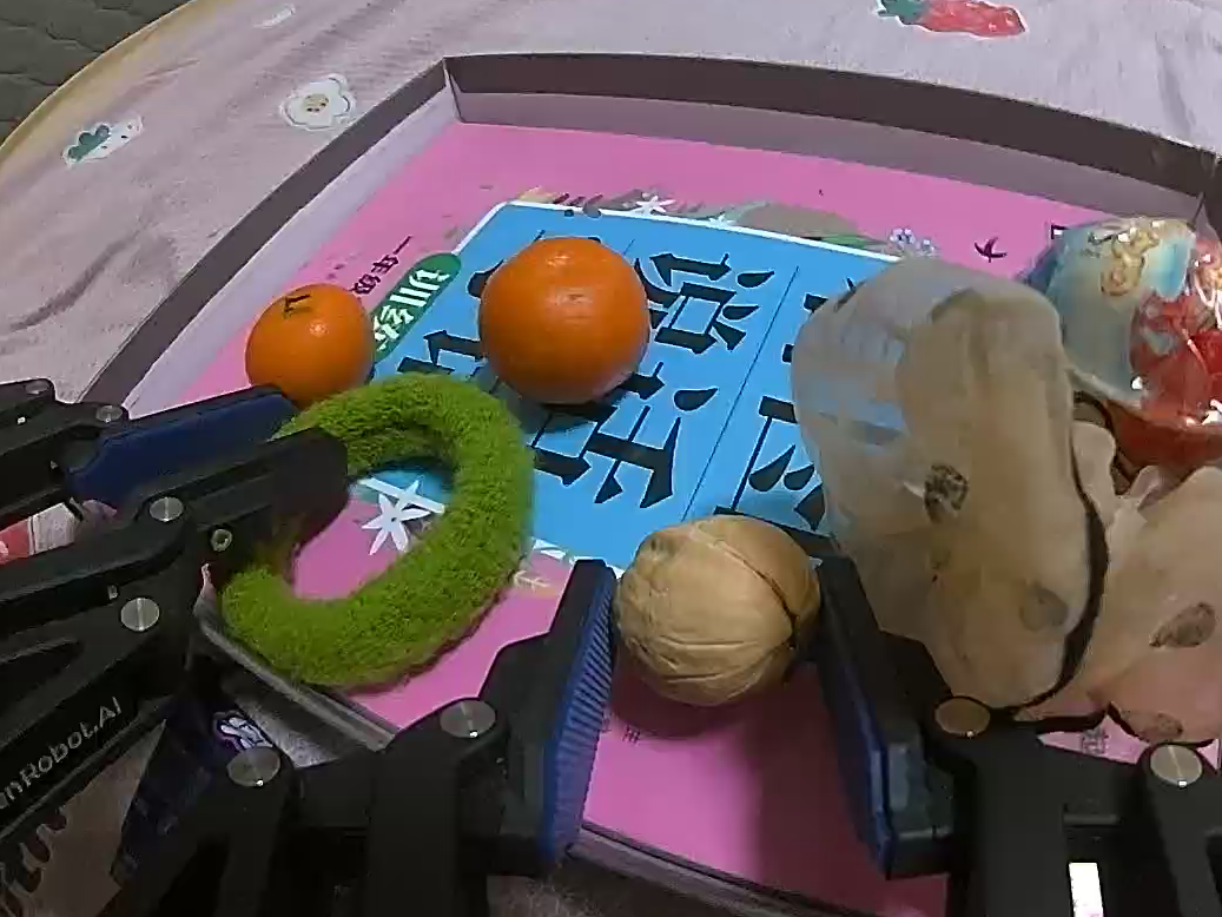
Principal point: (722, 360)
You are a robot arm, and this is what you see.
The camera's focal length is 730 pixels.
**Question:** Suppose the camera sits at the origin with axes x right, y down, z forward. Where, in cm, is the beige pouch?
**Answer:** 3.4, 1.1, 7.6

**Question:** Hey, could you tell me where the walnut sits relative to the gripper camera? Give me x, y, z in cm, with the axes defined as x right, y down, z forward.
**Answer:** 0.0, 3.1, 10.1

